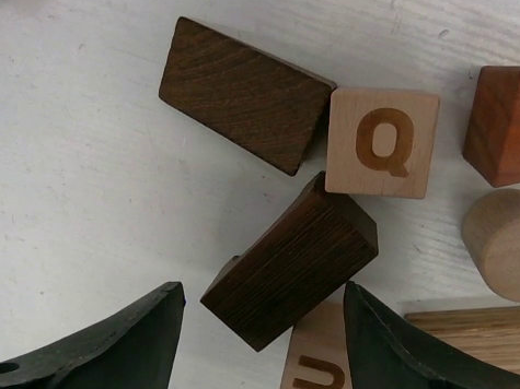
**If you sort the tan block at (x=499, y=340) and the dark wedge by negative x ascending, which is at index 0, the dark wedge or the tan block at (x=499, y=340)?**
the tan block

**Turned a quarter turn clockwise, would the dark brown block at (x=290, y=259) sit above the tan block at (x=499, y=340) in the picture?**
yes

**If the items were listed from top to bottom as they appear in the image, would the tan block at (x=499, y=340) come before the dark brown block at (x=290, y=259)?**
no

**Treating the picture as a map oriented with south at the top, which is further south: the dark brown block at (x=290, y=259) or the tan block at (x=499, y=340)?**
the dark brown block

